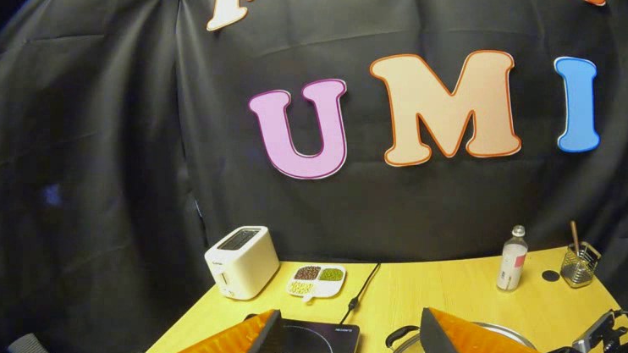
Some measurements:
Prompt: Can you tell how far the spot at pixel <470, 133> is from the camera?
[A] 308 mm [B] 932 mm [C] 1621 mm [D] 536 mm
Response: D

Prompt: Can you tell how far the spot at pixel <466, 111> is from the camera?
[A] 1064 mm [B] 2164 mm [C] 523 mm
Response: C

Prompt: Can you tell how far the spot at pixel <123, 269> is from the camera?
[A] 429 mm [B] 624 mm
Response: B

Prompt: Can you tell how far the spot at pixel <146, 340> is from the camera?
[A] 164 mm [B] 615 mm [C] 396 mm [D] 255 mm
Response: B

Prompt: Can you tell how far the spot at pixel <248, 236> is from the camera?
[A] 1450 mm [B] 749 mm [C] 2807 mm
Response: B

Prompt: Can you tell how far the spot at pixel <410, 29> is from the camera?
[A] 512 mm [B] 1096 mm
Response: A

